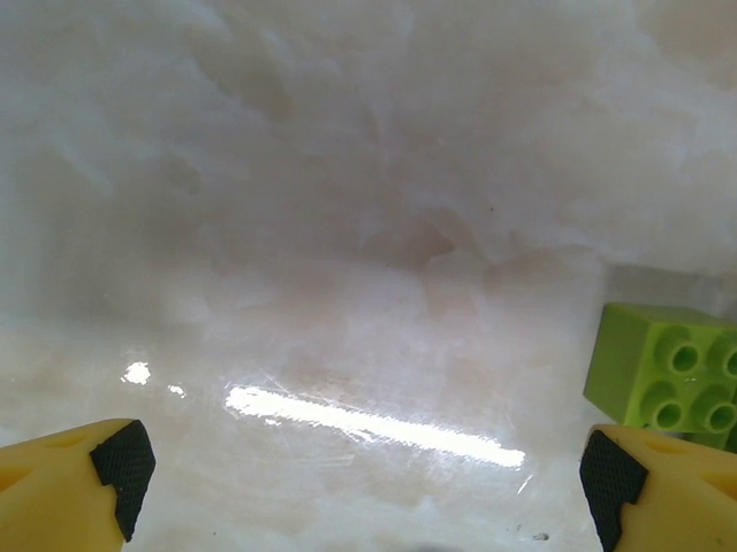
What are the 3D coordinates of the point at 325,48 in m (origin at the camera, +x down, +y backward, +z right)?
(-0.057, -0.111, -0.009)

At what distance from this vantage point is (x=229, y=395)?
0.421 feet

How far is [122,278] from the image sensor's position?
11.8 cm

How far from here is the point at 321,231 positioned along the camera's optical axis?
0.121 metres

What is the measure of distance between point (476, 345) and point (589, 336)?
0.036 m

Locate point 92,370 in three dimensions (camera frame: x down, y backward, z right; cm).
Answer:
(2.5, -12.2, -7.3)

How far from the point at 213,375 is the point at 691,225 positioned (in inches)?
5.74

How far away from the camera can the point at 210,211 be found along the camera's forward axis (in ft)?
0.382

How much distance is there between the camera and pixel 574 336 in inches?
5.38

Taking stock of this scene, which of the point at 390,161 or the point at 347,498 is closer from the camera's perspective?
the point at 390,161

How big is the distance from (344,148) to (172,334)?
6.8cm

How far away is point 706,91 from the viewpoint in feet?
0.408

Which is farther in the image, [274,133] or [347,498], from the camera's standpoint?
[347,498]

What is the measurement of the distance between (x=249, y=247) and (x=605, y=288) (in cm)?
10.4

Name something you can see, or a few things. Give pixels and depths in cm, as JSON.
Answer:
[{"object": "square green lego", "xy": [668, 374], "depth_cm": 11.9}]

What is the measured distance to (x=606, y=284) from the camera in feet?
0.440

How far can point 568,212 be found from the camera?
0.418 feet
